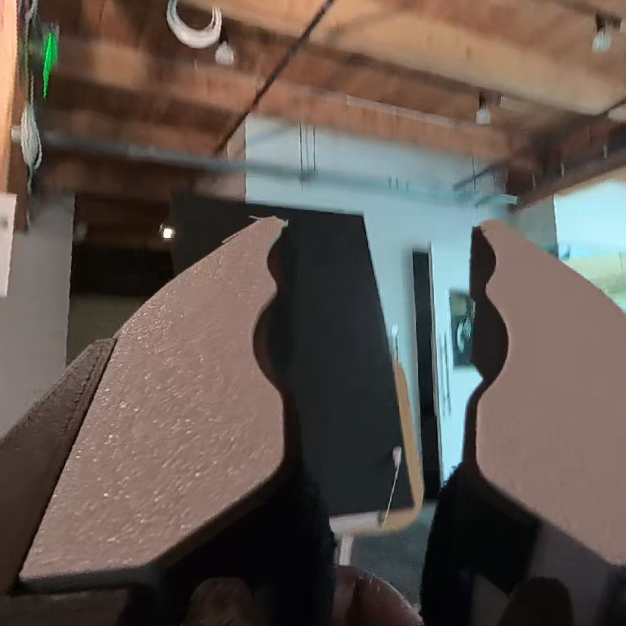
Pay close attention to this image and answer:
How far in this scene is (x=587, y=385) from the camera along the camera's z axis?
0.08 m

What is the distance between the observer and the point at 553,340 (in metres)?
0.09

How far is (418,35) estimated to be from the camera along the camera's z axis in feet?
12.60

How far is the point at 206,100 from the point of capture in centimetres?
460.0

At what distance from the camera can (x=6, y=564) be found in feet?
0.23

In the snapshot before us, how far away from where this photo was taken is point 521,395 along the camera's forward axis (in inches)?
3.17

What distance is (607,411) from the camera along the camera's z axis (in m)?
0.08
